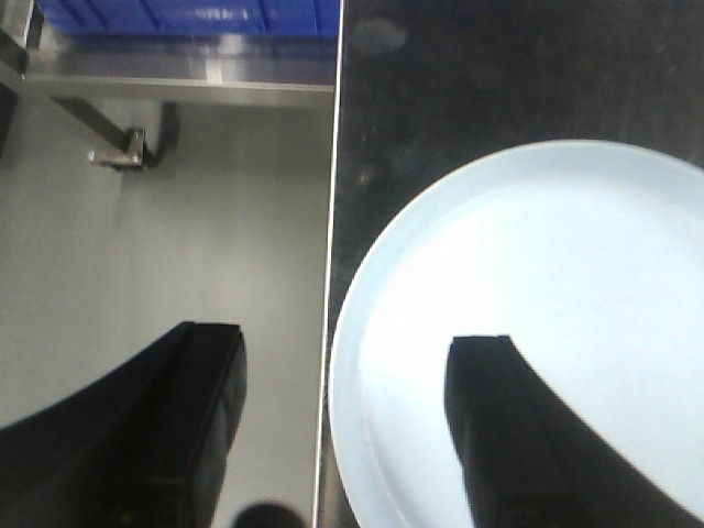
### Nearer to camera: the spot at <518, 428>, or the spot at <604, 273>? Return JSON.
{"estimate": "spot at <518, 428>"}

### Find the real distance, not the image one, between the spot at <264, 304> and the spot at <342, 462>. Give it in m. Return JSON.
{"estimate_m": 0.862}

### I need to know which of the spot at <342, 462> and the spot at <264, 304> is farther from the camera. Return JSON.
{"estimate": "spot at <264, 304>"}

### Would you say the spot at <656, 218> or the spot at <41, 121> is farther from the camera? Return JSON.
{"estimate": "spot at <41, 121>"}

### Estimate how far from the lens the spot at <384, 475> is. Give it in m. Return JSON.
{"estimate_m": 0.199}

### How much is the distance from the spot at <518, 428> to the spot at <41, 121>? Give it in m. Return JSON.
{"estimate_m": 1.281}

